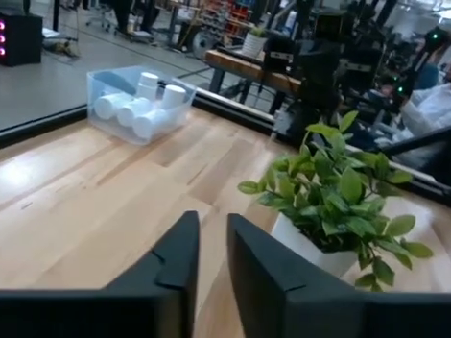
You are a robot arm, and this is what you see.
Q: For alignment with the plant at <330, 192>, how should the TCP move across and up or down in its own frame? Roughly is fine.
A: You'd move 11 centimetres to the right and 5 centimetres down.
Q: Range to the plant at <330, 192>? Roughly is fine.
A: I'd say 26 centimetres.
